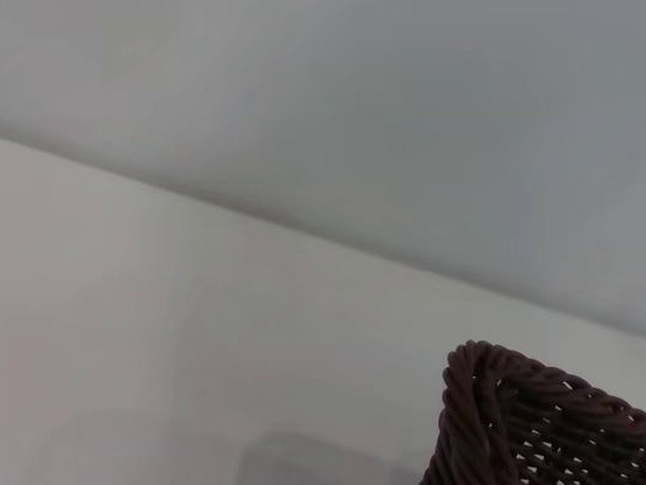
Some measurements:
What's the camera depth reading for the point at (375, 50) in centimeters? Leave out the unit.
44.3
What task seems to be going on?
No clear task can be seen, as only part of a dark woven item on a bare surface is in view.
What depth would a depth sensor at the camera report for the point at (601, 142) in centimeters? Leave out the unit.
51.7
What's the straight distance from the table at (130, 349) over to the point at (134, 39) in centimeters? Leave out the unit.
17.8
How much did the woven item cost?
The photo can't show that.
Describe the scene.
A dark brown woven object, which looks like a basket, is partly visible in the lower right corner. It is on or above a plain pale surface, with a grey wall-like area behind it. Soft shadows fall across the pale surface near the bottom.
How far from the camera would you say the table at (130, 349) is in centimeters? Leave out the unit.
34.1
